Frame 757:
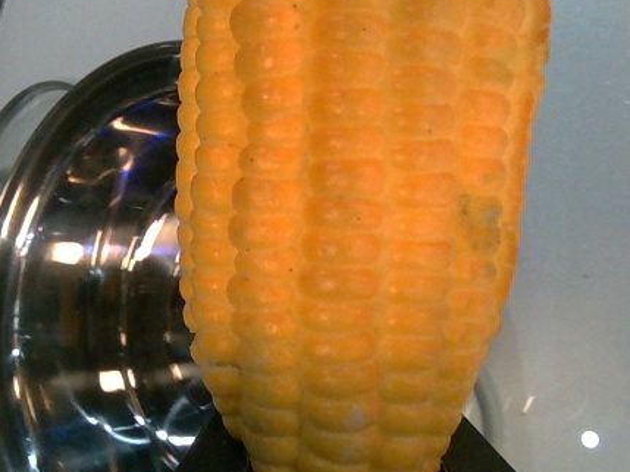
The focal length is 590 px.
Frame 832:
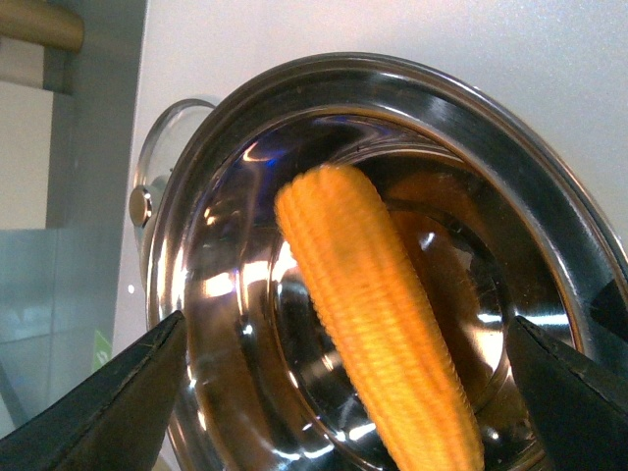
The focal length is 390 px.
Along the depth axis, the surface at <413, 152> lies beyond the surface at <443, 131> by 0.079 metres.
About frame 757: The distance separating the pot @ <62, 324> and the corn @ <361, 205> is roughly 0.287 metres.
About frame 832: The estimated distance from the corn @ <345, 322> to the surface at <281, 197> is 0.071 metres.
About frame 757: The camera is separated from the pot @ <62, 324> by 0.309 metres.
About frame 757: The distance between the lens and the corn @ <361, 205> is 0.065 metres.
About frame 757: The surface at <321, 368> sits 0.067 metres from the camera.
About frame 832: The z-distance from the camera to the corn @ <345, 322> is 0.185 metres.
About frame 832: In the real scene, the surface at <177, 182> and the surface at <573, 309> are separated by 0.178 metres, point to point.
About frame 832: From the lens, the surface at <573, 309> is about 0.102 metres away.
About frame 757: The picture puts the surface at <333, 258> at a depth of 0.065 metres.
